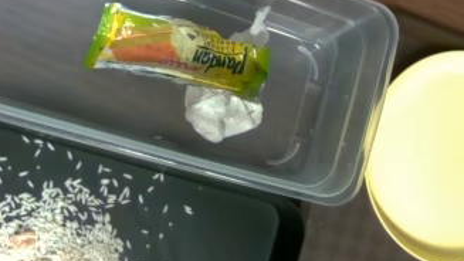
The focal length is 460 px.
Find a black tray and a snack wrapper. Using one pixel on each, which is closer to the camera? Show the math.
Black tray: pixel (230, 246), depth ≈ 37.6 cm
Snack wrapper: pixel (145, 44), depth ≈ 34.0 cm
Depths: 34.0 < 37.6
Closer: snack wrapper
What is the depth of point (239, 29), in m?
0.380
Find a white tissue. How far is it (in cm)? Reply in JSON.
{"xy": [224, 115], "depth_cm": 34.3}
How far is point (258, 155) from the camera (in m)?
0.381
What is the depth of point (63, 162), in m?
0.355
